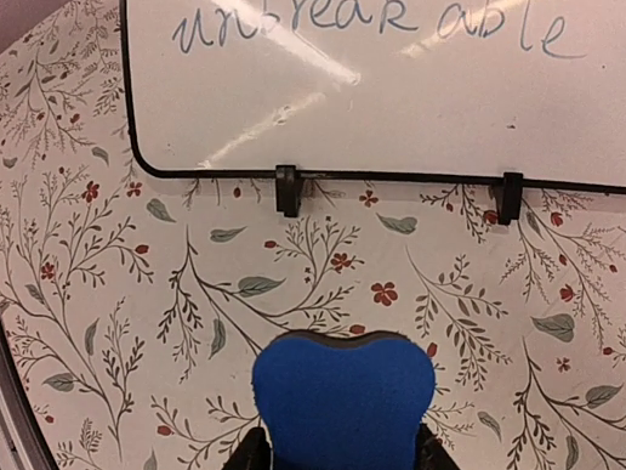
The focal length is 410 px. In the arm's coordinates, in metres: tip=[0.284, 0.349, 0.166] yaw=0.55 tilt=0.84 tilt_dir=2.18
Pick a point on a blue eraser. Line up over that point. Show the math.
Blue eraser: pixel (342, 417)
Going straight down, the gripper lands at: (337, 443)
Offset right in the image ~ 0.002 m
Offset up in the image ~ 0.008 m
Image right, in the arm's axes = (cos(yaw), sin(yaw)) = (cos(0.55), sin(0.55)) = (0.853, 0.523)
Image up, in the arm's axes = (-sin(yaw), cos(yaw)) = (-0.523, 0.853)
Move = offset right * image right + offset up * image up = 0.002 * (0.853, 0.523) + 0.008 * (-0.523, 0.853) = (-0.002, 0.008) m
New position = tip + move = (0.284, 0.349) + (-0.002, 0.008) = (0.282, 0.357) m
Distance to move = sqrt((-0.002)**2 + 0.008**2) = 0.008 m
Lined up before moving (within 0.02 m)? 0.008 < 0.02, so yes
